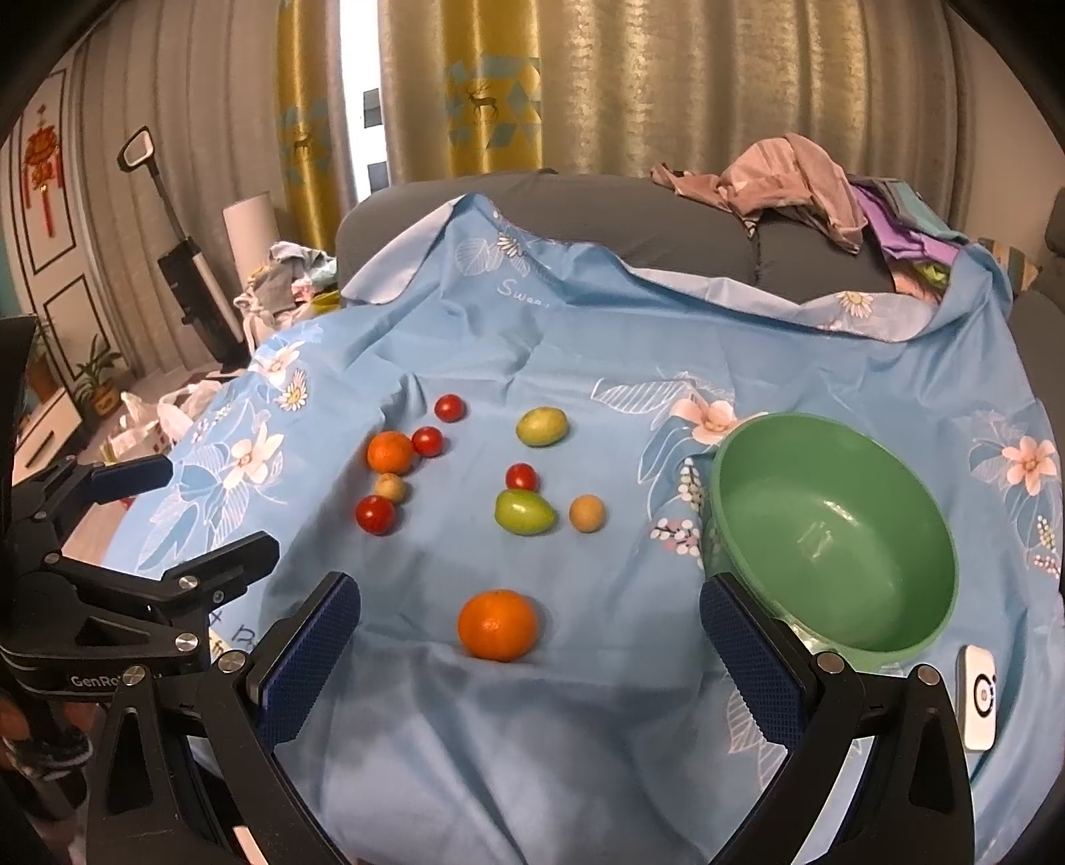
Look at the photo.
real distance the grey sofa @ x=599, y=207 to the green mango-like fruit @ x=524, y=511: 53 cm
width across the yellow-green fruit @ x=542, y=426: 5 cm
the empty green bowl @ x=865, y=619 to the yellow-green fruit @ x=542, y=426 straight line: 32 cm
